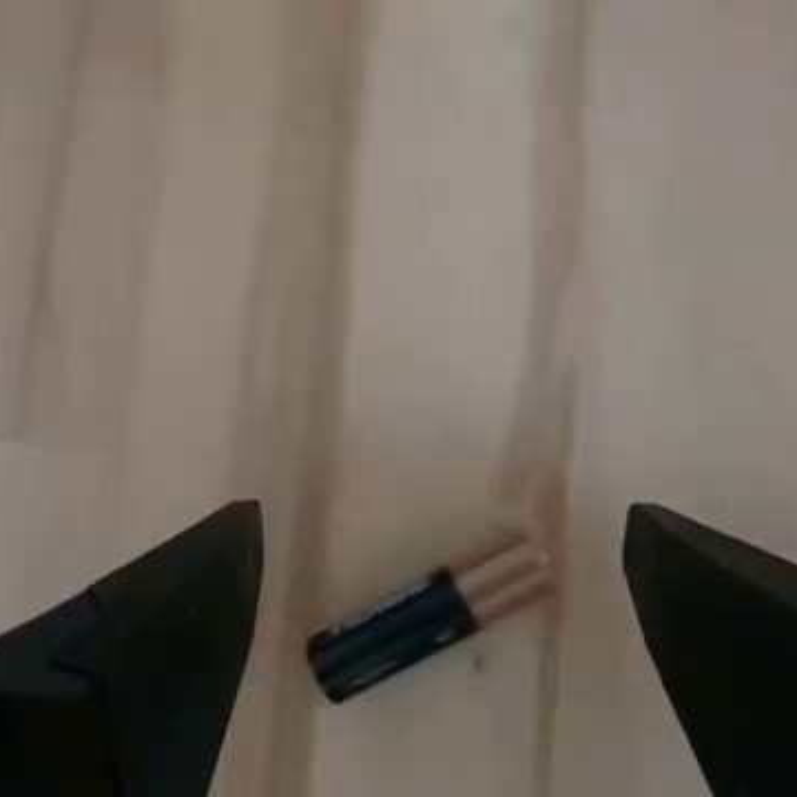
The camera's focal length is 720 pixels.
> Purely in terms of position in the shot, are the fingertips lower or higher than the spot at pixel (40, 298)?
lower
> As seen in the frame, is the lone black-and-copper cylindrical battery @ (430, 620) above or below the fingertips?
below
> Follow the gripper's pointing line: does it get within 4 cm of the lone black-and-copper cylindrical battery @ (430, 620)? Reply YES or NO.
YES
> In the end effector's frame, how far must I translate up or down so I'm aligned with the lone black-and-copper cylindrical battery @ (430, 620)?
down by 2.8 cm
